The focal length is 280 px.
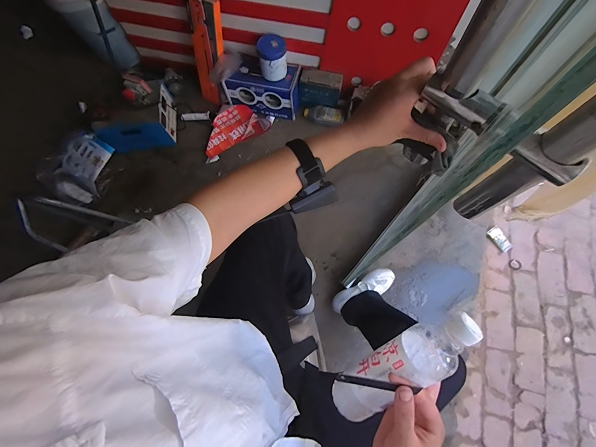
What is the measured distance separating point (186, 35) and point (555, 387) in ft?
7.338

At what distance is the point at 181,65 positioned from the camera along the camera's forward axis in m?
1.475

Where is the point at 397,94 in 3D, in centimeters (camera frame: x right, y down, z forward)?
(12.0, -15.7, 34.2)

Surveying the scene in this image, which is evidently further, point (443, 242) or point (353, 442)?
point (443, 242)

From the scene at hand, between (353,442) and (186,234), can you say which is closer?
(186,234)

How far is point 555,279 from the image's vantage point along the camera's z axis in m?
1.309

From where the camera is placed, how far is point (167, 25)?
131.4 centimetres

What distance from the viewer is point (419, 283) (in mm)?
1134

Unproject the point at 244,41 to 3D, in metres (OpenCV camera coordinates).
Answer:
(-0.228, -0.769, 1.198)

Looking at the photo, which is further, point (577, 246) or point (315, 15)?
point (577, 246)

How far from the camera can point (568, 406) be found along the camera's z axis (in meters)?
1.145

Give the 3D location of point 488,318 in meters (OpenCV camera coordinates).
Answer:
(0.844, 0.422, 1.251)

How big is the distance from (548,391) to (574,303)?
0.409m

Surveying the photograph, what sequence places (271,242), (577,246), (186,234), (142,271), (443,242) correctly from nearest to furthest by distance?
1. (142,271)
2. (186,234)
3. (271,242)
4. (443,242)
5. (577,246)

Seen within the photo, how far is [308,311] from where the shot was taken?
977 mm

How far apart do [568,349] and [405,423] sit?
1.421 meters

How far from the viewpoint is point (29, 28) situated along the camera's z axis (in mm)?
1638

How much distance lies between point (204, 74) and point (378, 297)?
123.7 cm

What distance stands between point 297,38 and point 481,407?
165.8cm

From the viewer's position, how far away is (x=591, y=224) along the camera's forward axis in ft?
4.563

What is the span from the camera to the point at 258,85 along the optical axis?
1245 millimetres

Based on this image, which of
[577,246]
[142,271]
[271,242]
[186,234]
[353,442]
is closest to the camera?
[142,271]

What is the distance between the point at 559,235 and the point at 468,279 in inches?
24.80
